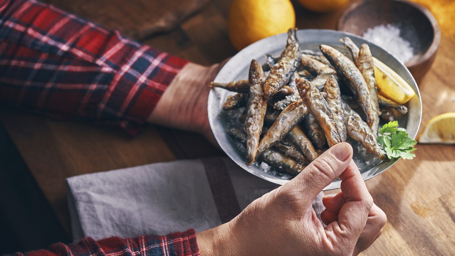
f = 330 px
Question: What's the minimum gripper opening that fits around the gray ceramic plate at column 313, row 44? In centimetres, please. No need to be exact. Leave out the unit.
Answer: 22

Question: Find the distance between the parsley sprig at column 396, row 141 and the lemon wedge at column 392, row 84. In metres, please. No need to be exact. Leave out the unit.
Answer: 0.06

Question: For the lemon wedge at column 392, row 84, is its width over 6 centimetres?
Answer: No.

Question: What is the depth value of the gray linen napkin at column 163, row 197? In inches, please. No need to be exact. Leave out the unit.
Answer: 16

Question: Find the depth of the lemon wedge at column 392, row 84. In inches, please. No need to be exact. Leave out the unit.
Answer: 12

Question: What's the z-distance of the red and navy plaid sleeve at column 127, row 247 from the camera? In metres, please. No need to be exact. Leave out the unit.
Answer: 0.32

